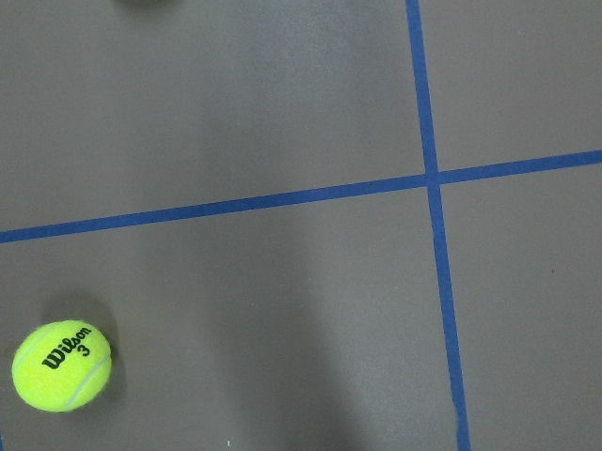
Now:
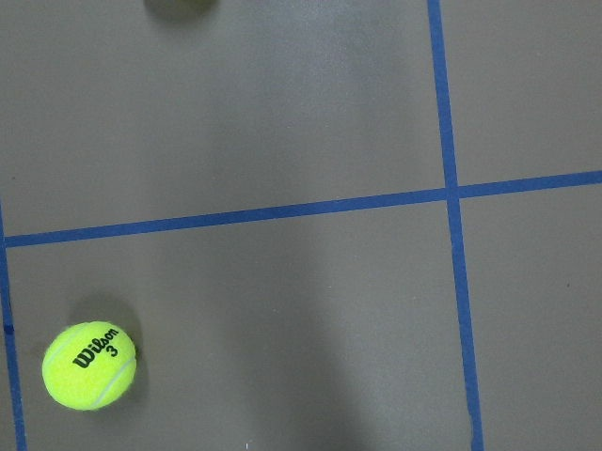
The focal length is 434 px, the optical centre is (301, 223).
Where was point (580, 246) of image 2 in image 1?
[564, 230]
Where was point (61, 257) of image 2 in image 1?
[31, 255]
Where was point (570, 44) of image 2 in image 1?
[551, 22]
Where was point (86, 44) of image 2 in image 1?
[49, 32]
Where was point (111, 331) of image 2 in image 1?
[83, 330]
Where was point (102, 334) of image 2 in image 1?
[73, 334]
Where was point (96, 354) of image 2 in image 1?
[66, 354]
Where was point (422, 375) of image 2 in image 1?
[406, 366]
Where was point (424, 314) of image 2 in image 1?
[407, 304]
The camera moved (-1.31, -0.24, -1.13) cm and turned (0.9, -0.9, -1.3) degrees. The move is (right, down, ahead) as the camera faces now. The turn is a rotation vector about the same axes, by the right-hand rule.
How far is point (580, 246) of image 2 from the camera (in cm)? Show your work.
Same point in image 1: (564, 230)
Lens distortion: small
With the camera's turn undone = (564, 230) rotated by (-0.9, 0.9, 1.3) degrees = (573, 243)
Shift in x = 573 - 580 = -7 px, too small to triangulate
Estimated depth ≈ 34.8 cm
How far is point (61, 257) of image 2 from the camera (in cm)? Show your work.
Same point in image 1: (31, 255)
Lens distortion: small
With the camera's turn undone = (31, 255) rotated by (-0.9, 0.9, 1.3) degrees = (39, 256)
Shift in x = 39 - 61 = -22 px
Pixels from centre = 39 - 301 = -262 px
Depth = (focal length * move right - pixels from centre * move ahead) / shift = (434 * (-1.31) - (-262) * (-1.13)) / (-22) = (-568.54 - 296.06) / (-22) = -864.6 / (-22) = 39.3 cm
